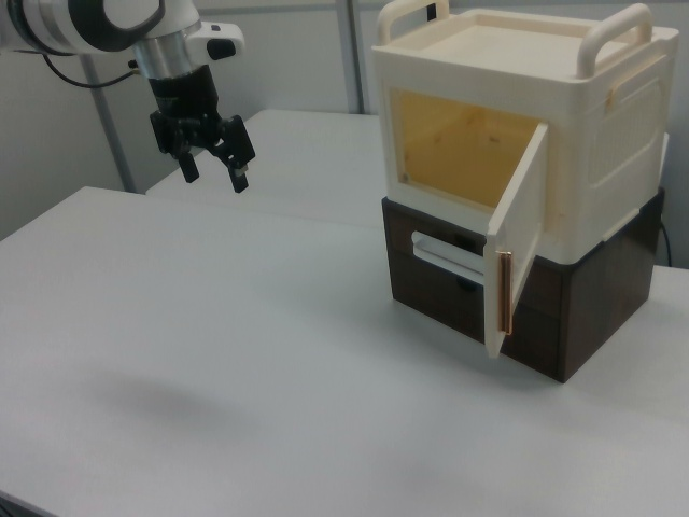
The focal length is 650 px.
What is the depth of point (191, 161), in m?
0.911
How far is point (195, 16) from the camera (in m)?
0.764
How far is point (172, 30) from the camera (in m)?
0.742
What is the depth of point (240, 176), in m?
0.856
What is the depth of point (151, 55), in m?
0.753
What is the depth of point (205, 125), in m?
0.823
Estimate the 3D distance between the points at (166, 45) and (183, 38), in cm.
2.2
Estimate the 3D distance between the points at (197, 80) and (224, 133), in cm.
6.9
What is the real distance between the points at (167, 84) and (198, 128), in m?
0.069
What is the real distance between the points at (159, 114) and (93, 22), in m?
0.227
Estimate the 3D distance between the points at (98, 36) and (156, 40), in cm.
9.4
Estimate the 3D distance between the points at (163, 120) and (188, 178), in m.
0.087
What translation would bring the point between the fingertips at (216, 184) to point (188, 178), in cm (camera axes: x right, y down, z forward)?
-4.2, -1.0, 1.3
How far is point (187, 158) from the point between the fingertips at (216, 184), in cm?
5.5
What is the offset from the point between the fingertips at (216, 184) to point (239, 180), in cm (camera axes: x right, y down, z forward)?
3.8, -0.1, -4.3
